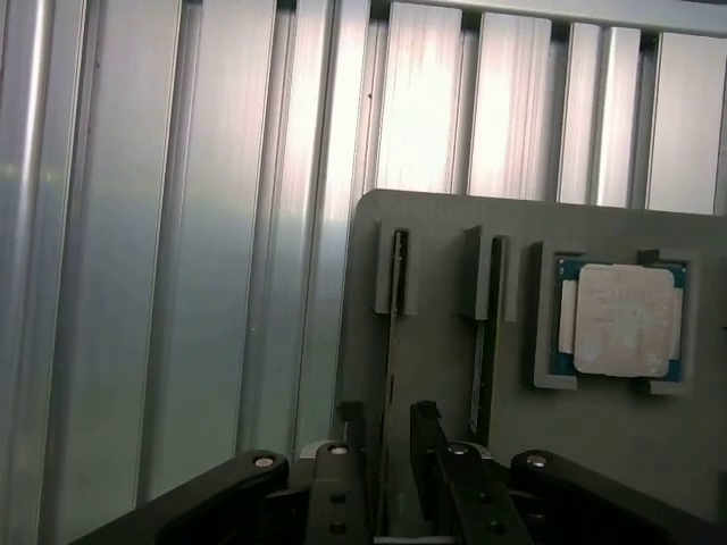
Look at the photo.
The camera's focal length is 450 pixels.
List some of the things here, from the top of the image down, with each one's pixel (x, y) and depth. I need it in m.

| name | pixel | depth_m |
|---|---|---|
| silver computer processor | [627, 318] | 0.171 |
| gray plastic tray | [669, 443] | 0.185 |

